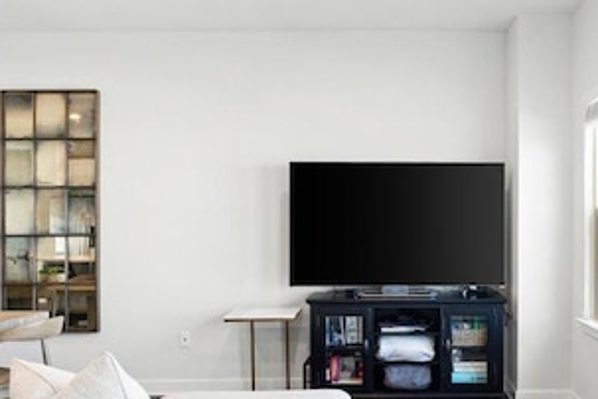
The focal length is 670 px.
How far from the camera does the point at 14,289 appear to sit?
5.37 meters

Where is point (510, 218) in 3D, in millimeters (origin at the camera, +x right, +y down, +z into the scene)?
(1490, 132, 4543)

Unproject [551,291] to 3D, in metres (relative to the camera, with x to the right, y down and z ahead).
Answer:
(1.72, 0.63, 4.33)

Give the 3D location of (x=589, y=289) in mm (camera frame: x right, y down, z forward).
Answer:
(1835, 570, 3993)

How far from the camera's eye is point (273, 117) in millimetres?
5108

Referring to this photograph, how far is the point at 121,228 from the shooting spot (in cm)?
524

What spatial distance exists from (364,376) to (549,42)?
102 inches

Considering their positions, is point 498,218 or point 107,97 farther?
point 107,97

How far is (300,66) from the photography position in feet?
16.7

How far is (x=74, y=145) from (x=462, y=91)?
2903mm

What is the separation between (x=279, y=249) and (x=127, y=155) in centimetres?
132

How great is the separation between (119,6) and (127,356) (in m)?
2.47

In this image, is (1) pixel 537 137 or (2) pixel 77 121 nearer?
(1) pixel 537 137

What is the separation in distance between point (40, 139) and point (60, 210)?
545mm

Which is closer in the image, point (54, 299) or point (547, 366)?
point (547, 366)

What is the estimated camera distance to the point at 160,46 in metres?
5.25

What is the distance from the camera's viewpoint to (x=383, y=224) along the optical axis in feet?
15.2

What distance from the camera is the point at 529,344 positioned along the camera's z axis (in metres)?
4.34

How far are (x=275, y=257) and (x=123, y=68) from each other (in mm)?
1802

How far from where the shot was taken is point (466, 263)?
451 cm

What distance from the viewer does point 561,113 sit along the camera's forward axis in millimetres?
4346
